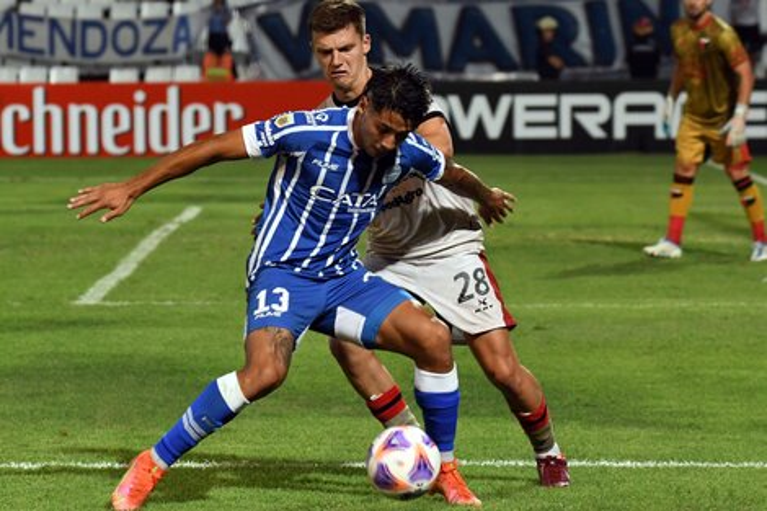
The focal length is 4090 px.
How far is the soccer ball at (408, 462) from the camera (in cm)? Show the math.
Opposite edges: (366, 462), (441, 462)
Physical size: about 29.4 cm
Apparent size = 441 - 366 = 75 px
Distance from the camera = focal length * physical size / apparent size = 4090 * 29.4 / 75 = 1603.3 cm
